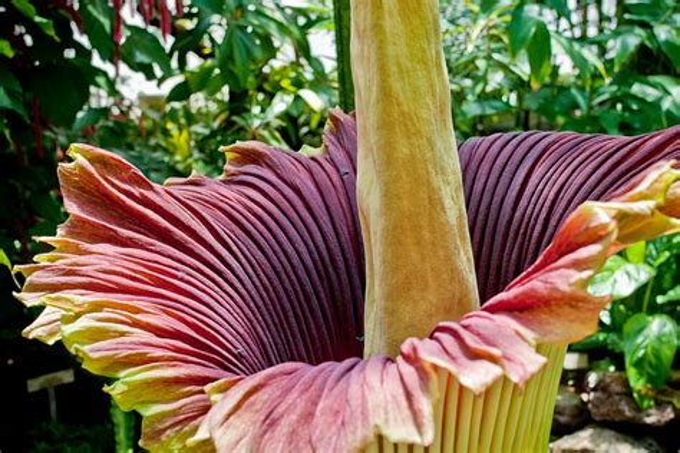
In the real world, how wide is the green leaf at pixel column 620, row 278, in metres? Reply in plain English.
Around 0.13 m, I'd say.

dist the rock at pixel column 568, row 412 to the green leaf at pixel column 620, row 278, in metres? Reply in plain English.
Somewhere around 0.47 m.

